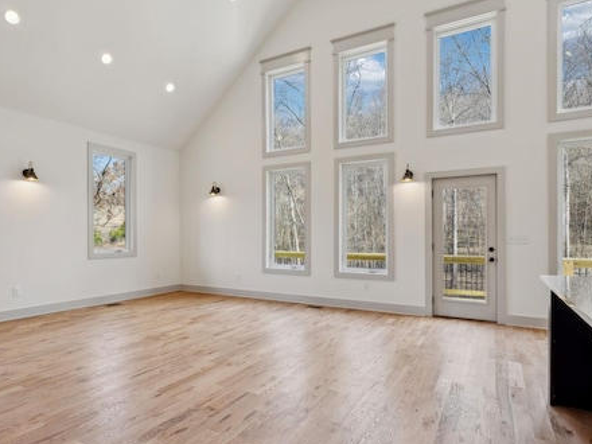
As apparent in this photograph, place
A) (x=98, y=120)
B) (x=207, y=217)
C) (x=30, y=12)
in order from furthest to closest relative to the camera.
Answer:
(x=207, y=217) > (x=98, y=120) > (x=30, y=12)

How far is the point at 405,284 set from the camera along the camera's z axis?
5.54 metres

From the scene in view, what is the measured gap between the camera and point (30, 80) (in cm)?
491

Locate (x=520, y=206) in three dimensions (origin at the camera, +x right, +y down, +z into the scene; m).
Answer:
(2.75, -0.18, 4.95)

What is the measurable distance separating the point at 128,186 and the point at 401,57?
4.95 metres

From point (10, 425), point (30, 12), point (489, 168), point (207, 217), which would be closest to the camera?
point (10, 425)

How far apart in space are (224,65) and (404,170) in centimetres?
356

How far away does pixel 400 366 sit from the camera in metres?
3.27

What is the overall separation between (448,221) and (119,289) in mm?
5379

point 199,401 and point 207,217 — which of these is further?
point 207,217

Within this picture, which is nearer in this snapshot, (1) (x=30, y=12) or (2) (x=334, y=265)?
(1) (x=30, y=12)

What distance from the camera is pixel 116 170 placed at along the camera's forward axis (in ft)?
22.0

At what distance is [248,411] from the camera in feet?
7.81

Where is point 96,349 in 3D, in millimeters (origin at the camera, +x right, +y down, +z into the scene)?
(-1974, 1256, 3655)

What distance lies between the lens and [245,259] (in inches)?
272

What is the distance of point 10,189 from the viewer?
5023 millimetres

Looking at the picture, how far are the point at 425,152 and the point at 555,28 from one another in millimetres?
1956

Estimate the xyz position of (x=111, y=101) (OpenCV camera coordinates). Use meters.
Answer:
(-2.85, -1.84, 5.90)

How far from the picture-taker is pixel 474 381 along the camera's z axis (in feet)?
9.74

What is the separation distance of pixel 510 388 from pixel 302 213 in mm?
4183

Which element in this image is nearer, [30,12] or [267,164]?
[30,12]

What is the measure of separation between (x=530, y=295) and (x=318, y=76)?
4.40 m

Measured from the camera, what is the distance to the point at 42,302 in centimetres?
532
